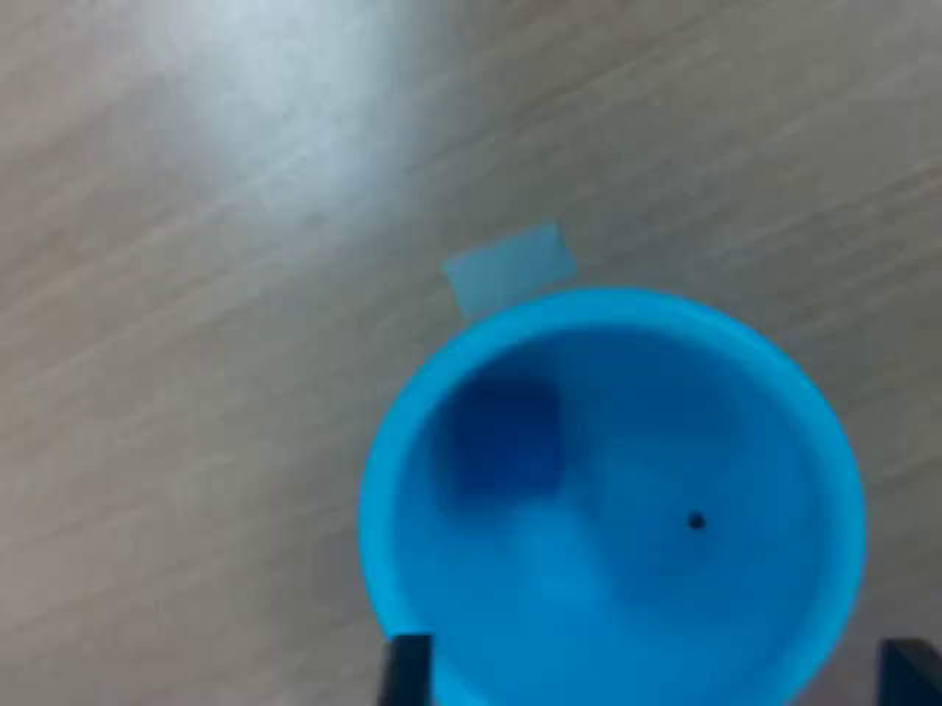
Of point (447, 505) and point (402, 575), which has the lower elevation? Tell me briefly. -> The one that's lower is point (447, 505).
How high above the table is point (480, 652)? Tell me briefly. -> Point (480, 652) is 6 centimetres above the table.
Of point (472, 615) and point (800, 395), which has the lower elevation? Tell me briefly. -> Of point (472, 615) and point (800, 395), point (472, 615) is lower.
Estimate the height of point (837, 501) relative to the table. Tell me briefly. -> Measured up from the table, point (837, 501) is at 7 centimetres.
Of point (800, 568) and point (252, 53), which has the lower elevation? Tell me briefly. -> The one that's lower is point (252, 53).
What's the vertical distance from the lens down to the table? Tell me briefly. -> The camera is 25 centimetres above the table.
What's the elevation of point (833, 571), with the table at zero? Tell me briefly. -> Measured up from the table, point (833, 571) is at 7 centimetres.
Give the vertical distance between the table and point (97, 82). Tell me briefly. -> Relative to the table, the height of point (97, 82) is 0 centimetres.
